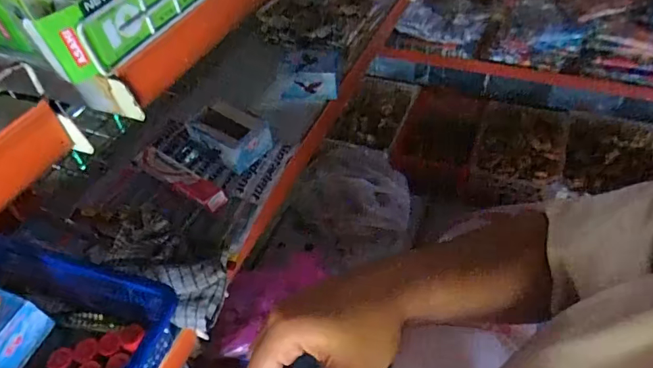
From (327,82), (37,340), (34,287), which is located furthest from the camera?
(327,82)

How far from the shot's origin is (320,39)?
0.86 meters

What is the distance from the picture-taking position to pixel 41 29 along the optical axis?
12.30 inches

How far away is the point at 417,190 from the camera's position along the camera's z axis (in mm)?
1439

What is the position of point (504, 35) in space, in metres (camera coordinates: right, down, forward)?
(0.450, -0.375, 1.135)

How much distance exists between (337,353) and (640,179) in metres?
1.56

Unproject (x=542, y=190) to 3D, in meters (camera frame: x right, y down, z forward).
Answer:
(0.678, 0.022, 1.416)

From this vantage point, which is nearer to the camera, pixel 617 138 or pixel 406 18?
pixel 406 18

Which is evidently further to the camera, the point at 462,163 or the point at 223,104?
the point at 462,163

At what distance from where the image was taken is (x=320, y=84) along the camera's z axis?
0.77 m

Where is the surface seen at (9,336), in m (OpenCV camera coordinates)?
(-0.303, 0.146, 0.427)

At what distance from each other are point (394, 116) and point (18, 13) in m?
1.55

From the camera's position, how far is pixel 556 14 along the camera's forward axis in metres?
1.10

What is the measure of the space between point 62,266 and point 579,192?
1.42 meters

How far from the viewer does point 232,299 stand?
3.899 feet

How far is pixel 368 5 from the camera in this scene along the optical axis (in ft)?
3.05

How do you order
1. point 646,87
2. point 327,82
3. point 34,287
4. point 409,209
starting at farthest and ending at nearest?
point 409,209 > point 646,87 > point 327,82 > point 34,287

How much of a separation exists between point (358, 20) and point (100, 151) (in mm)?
556

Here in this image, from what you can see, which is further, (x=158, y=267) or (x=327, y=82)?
(x=327, y=82)

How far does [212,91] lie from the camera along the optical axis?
2.549 ft

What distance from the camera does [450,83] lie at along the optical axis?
6.022 ft

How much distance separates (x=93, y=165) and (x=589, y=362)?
70.2 cm

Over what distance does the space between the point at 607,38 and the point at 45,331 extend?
120.6 cm
